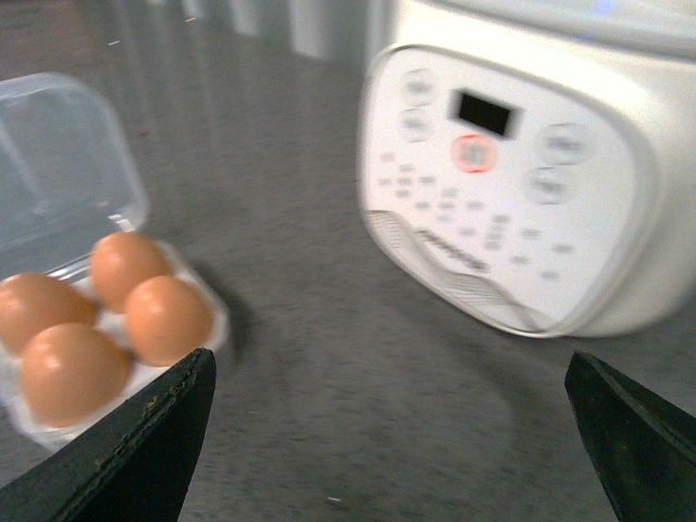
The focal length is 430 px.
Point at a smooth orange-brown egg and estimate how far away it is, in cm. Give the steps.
Pixel: (168, 312)
Endpoints: (129, 341), (200, 295)
Span in pixels = sqrt((200 - 129)^2 + (341 - 295)^2) = 85 px
Real span ≈ 4.0 cm
Depth = focal length * real span / span in pixels = 430 * 4.0 / 85 = 20.2 cm
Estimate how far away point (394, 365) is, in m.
0.248
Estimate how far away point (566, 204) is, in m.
0.176
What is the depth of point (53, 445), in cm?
18.7
